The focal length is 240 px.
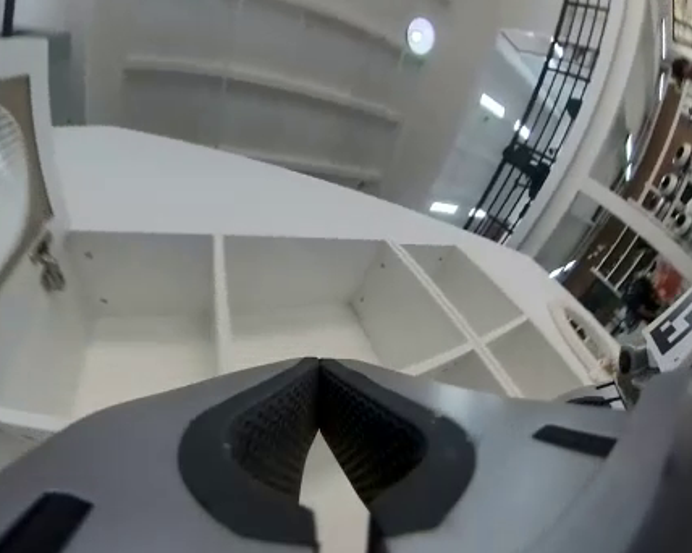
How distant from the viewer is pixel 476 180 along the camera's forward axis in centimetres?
560.7

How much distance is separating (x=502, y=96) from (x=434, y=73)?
5.854 ft

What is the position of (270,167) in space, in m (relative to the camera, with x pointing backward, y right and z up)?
(-1.388, -0.469, 0.687)

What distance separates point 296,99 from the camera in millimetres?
3480

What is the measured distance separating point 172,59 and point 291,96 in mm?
2052

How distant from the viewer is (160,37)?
1.87 metres

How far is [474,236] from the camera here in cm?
175.6

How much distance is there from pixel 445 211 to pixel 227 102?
5360 mm

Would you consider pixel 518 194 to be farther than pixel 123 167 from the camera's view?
Yes

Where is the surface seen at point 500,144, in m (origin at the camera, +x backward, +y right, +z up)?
(-5.052, 3.913, 3.089)

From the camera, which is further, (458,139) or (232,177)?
(458,139)

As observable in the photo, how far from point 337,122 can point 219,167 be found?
3791mm

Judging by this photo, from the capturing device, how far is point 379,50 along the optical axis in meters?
3.28

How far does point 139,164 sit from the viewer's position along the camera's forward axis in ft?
2.91

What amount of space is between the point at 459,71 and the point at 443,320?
17.278 feet

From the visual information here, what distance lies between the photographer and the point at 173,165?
98.9 cm

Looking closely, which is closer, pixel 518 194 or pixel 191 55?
pixel 191 55

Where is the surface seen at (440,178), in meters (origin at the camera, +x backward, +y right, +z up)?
(-5.101, 2.176, 2.140)

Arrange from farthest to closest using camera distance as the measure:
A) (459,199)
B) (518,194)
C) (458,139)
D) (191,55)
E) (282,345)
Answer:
1. (459,199)
2. (458,139)
3. (518,194)
4. (191,55)
5. (282,345)

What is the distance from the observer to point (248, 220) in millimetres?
883

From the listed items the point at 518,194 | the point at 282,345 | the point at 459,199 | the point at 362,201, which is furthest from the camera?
the point at 459,199

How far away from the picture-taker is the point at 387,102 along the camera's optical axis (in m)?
4.10

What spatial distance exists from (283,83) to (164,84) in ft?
6.39
